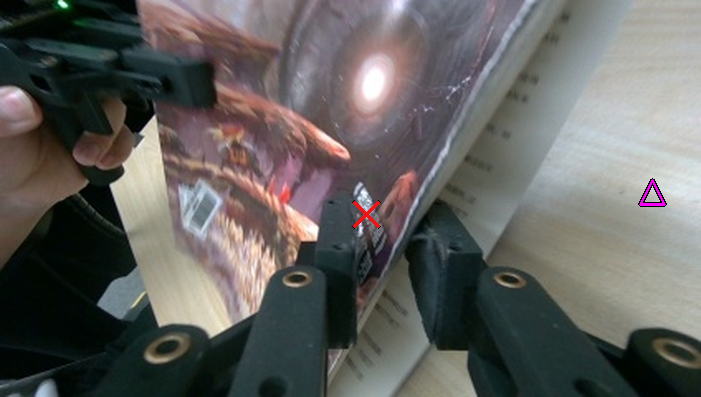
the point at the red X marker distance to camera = 11.0 cm.
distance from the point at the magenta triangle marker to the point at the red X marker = 10.8 cm.
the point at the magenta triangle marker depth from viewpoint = 13.0 cm.
